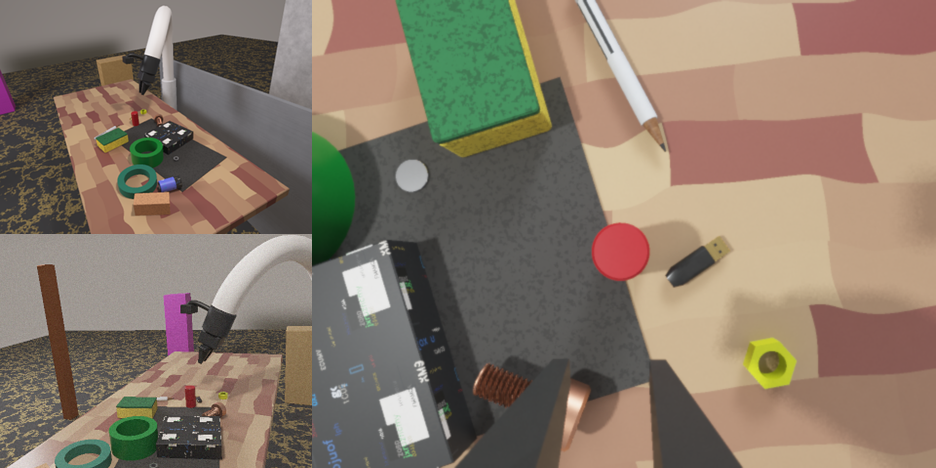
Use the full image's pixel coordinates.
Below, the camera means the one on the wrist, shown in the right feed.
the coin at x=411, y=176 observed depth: 10.7 in.
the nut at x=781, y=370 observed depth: 9.8 in.
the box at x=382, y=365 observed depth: 9.1 in.
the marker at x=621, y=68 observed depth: 10.4 in.
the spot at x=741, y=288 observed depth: 10.3 in.
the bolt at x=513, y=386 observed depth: 9.3 in.
